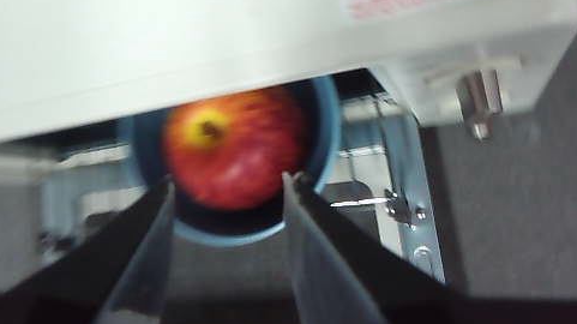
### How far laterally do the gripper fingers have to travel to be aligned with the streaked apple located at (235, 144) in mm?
right 1

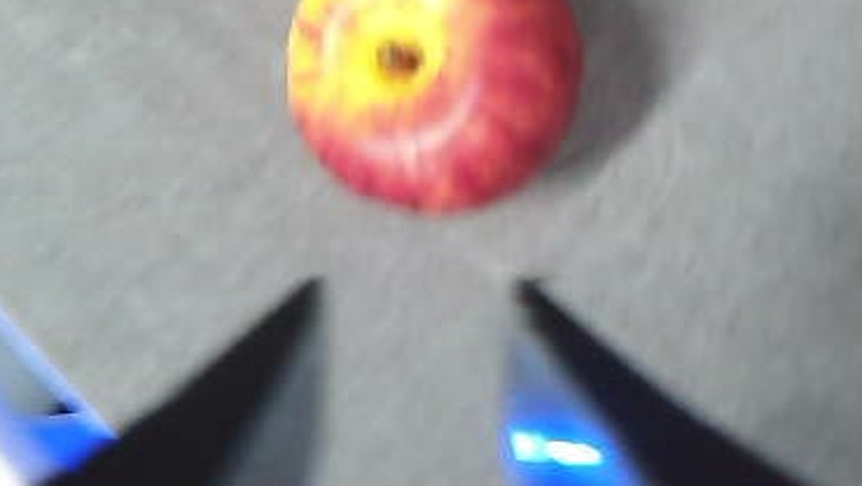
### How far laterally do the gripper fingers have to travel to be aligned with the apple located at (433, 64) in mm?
right 3

